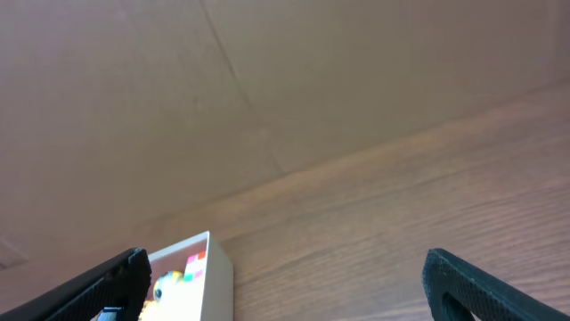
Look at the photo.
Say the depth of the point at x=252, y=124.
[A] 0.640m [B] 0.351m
A
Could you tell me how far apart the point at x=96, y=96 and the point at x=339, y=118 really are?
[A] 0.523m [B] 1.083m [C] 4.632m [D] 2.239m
A
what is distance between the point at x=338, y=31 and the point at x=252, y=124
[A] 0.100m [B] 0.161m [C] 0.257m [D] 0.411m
C
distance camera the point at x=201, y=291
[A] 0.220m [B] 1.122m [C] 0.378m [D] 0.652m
C
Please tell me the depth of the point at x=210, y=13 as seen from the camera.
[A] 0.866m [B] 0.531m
B
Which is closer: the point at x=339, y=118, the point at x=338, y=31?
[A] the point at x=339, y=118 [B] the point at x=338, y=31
B
